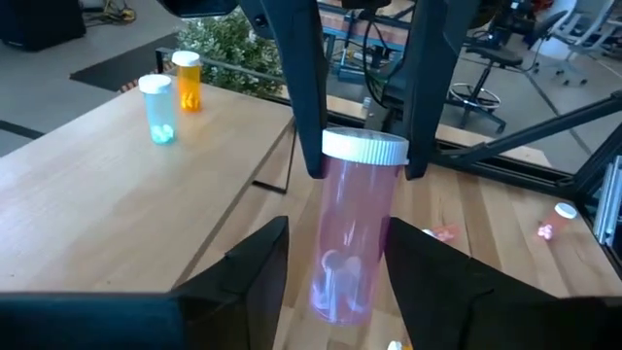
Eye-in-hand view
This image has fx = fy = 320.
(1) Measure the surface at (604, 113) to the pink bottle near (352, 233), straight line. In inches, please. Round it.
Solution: about 25 in
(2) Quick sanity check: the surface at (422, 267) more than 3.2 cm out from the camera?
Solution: yep
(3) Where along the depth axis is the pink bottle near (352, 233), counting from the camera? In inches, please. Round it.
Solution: about 4 in
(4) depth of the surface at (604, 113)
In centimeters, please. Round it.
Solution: about 50 cm
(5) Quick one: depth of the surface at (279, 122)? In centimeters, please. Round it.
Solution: about 38 cm
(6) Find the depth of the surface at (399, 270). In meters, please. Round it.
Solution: about 0.09 m
